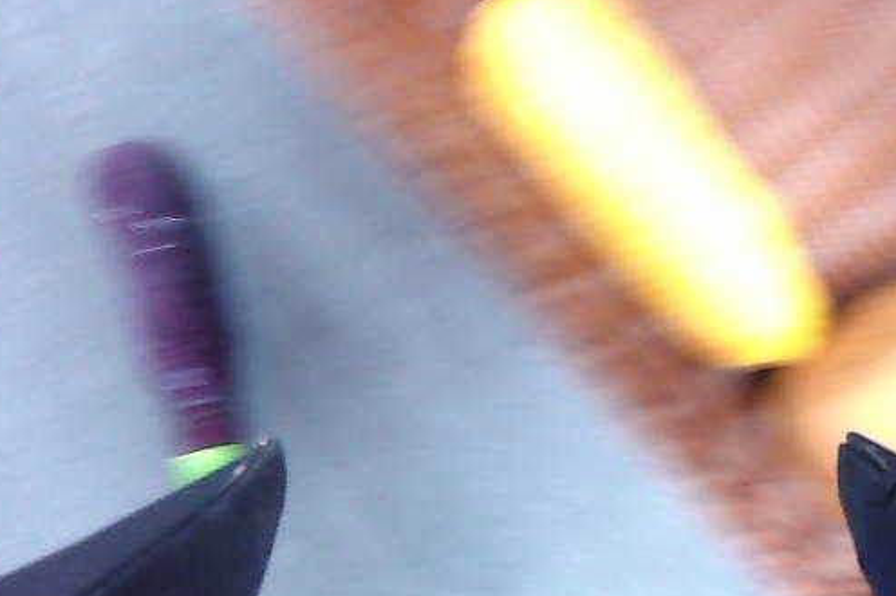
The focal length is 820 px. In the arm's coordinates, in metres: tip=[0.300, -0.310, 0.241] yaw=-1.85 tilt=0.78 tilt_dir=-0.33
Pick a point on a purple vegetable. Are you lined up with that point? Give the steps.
Purple vegetable: at (168, 304)
Where the gripper would land if lowered straight down: (540, 587)
Gap right in the image ≈ -0.153 m
Gap up in the image ≈ 0.107 m
Image right, in the arm's axes = (cos(yaw), sin(yaw)) = (cos(-1.85), sin(-1.85)) = (-0.276, -0.961)
Image up, in the arm's axes = (-sin(yaw), cos(yaw)) = (0.961, -0.276)
Move = gap right × image right + gap up × image up = -0.153 × (-0.276, -0.961) + 0.107 × (0.961, -0.276) = (0.145, 0.118) m
Target = tip + move = (0.300, -0.310) + (0.145, 0.118) = (0.445, -0.192) m
Length of the move = √(0.145² + 0.118²) = 0.187 m
Lined up (within 0.02 m)? 0.187 ≥ 0.02, so no
